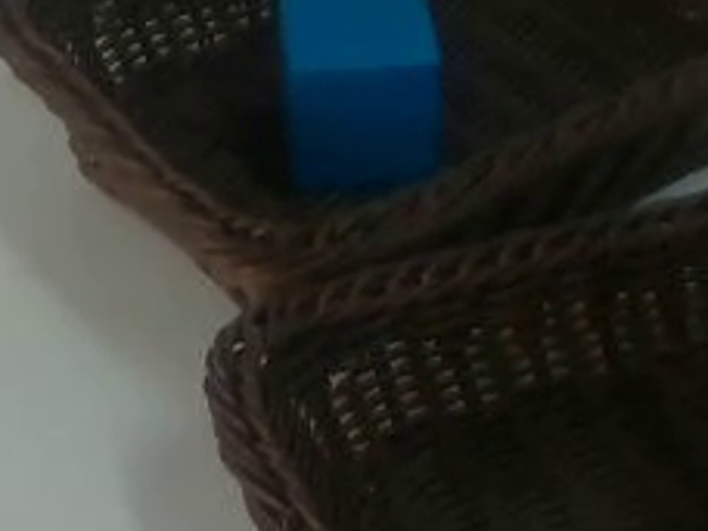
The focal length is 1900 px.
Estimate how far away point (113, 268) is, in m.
0.65
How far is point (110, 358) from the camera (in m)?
0.61
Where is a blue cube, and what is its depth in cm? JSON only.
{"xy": [361, 48], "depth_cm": 61.9}
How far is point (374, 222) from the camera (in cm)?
55.6
